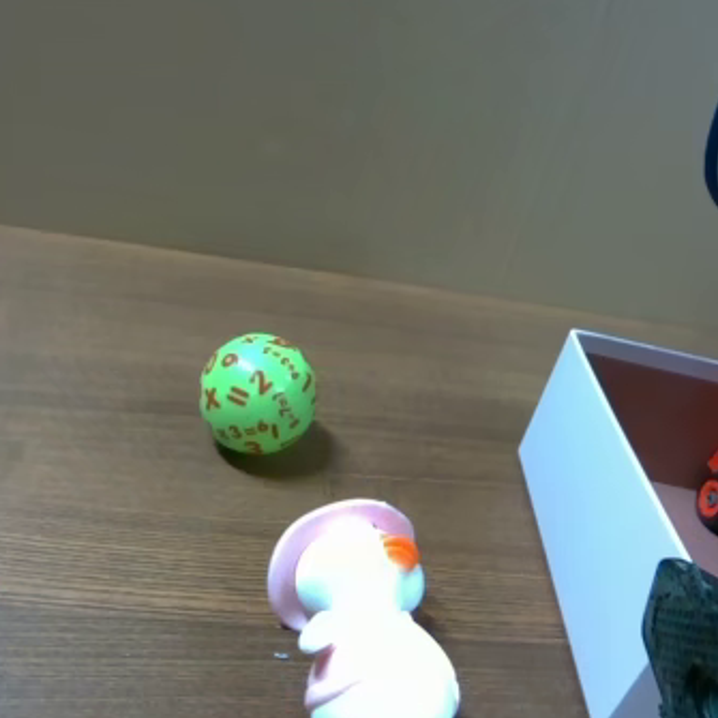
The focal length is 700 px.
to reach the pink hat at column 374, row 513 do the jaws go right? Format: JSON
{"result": true}
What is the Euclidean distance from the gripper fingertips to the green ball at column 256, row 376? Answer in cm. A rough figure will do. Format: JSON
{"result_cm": 26}
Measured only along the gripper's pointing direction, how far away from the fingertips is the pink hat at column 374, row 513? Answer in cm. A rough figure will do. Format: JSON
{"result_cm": 16}
